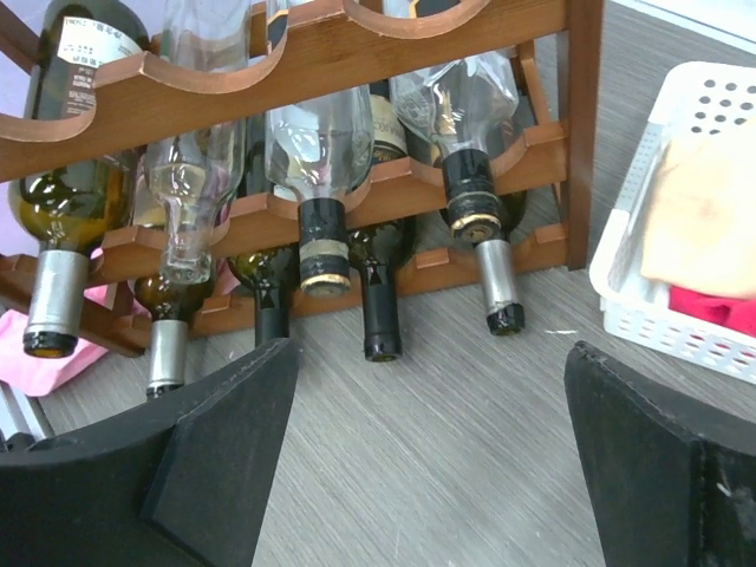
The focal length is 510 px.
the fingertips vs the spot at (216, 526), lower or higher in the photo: higher
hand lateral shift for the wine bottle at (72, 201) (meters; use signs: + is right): -0.25
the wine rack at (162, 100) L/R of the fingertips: left
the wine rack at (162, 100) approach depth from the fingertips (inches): 5
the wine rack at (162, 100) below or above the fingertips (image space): above
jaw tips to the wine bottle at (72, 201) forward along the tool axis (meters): 0.19
